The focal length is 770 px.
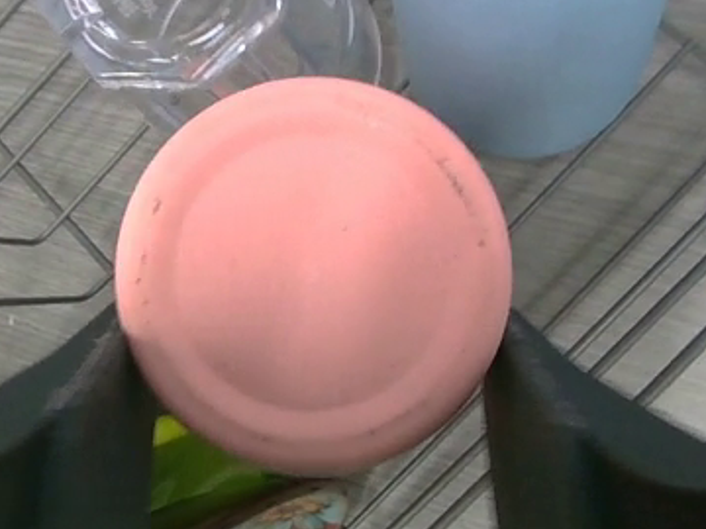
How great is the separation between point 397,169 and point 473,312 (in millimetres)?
24

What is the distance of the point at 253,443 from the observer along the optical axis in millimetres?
111

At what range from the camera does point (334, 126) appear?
4.40 inches

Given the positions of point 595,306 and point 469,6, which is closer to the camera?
point 469,6

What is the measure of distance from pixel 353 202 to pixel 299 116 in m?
0.015

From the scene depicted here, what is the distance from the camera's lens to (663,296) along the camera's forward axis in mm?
259

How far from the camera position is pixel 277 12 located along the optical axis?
0.581 ft

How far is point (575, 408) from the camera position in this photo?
0.092m

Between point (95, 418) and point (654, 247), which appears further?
point (654, 247)

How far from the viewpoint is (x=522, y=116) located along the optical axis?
8.03 inches

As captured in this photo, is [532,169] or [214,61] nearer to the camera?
[214,61]

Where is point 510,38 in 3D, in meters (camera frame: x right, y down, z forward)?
(0.034, -0.049, 0.163)

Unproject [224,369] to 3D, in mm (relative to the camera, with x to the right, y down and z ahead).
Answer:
(-18, 15, 111)

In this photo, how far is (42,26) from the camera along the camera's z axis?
311 mm

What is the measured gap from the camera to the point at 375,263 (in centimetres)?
11.1

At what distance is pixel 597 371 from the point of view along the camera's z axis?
259 mm

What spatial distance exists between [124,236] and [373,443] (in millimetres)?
48

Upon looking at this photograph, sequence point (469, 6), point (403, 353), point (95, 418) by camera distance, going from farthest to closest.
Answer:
point (469, 6), point (403, 353), point (95, 418)

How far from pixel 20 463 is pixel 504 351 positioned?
70mm

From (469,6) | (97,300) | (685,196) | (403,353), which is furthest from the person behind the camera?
(97,300)

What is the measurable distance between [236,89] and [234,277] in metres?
0.084

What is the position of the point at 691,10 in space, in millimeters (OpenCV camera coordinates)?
(117, -88, 262)
